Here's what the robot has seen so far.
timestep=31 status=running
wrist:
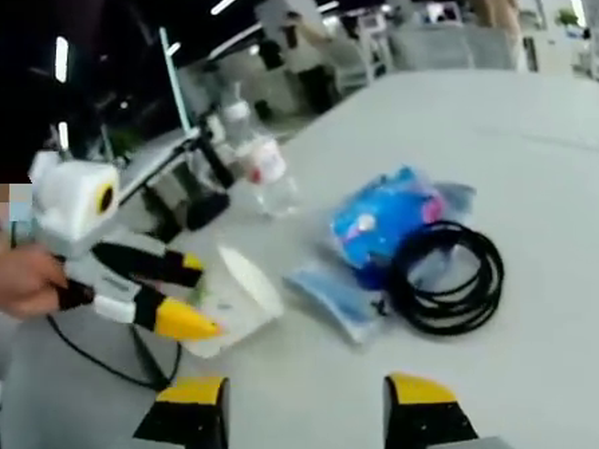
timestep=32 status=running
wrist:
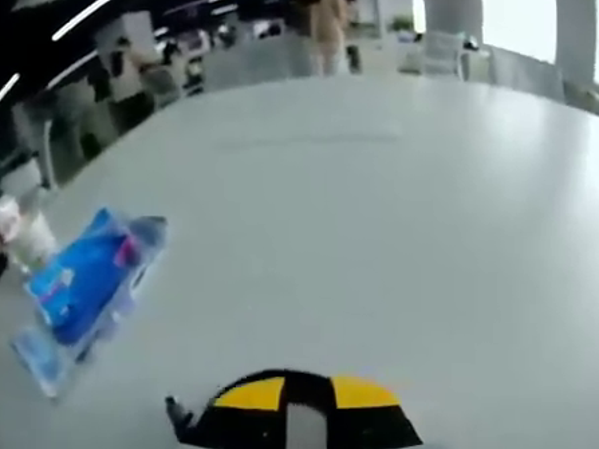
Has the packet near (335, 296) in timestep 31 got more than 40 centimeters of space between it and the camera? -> No.
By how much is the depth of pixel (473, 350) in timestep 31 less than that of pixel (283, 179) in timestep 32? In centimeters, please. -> 17.0 centimeters.
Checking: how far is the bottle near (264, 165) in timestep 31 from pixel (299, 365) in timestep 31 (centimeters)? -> 25.4 centimeters.
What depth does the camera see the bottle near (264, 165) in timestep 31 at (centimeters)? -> 37.3 centimeters.
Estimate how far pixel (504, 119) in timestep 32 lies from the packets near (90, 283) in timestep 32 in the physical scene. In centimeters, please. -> 75.0 centimeters.
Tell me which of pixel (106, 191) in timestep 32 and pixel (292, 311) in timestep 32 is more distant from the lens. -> Pixel (106, 191) in timestep 32.
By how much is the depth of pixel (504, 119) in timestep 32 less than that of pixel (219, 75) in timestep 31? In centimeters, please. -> 359.1 centimeters.
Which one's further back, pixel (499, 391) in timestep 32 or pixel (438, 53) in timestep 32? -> Pixel (438, 53) in timestep 32.
